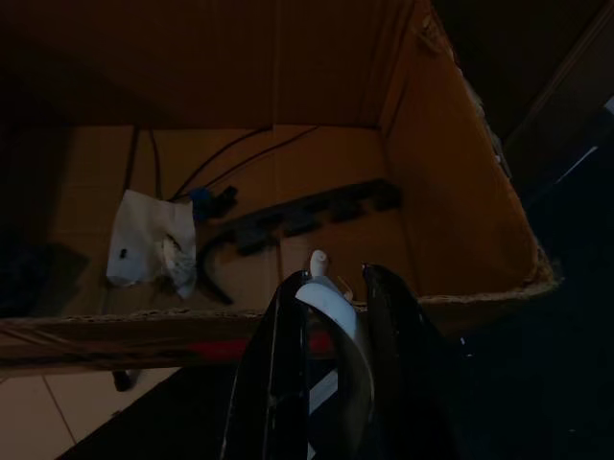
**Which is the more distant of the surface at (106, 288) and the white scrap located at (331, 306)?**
the surface at (106, 288)

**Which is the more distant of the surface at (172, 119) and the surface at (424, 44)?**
the surface at (172, 119)

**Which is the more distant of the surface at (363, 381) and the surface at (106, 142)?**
the surface at (106, 142)

